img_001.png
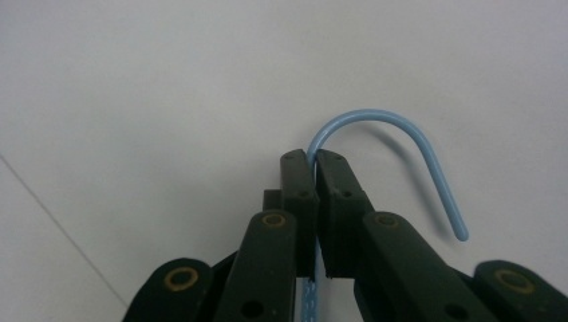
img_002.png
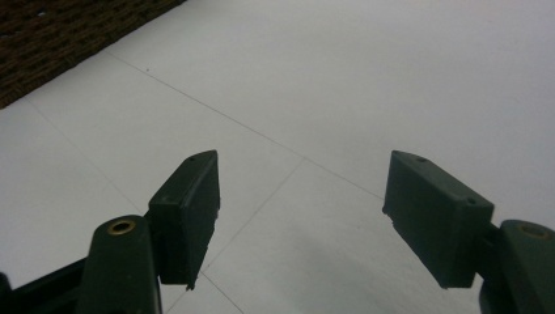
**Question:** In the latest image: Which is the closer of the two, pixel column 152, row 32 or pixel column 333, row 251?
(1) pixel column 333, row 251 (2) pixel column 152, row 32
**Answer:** (1)

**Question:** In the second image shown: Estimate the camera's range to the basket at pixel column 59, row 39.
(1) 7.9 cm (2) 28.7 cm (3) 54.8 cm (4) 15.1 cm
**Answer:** (2)

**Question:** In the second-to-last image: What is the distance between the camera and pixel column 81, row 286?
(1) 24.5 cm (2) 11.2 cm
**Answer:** (2)

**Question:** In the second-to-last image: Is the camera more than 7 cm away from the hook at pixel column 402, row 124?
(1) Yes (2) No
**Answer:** (1)

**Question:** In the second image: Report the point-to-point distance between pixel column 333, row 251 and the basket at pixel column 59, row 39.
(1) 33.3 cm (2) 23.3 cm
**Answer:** (1)

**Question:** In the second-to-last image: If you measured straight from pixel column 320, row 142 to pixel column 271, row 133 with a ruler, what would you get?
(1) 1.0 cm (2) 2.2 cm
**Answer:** (2)

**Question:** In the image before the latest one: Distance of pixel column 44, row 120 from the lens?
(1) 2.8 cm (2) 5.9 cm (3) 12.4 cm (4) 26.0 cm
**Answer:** (3)

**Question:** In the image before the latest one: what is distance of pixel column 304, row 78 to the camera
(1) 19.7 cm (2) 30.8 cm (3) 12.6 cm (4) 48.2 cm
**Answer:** (3)

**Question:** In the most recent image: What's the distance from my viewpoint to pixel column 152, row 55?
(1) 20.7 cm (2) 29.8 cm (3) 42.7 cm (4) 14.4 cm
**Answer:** (2)

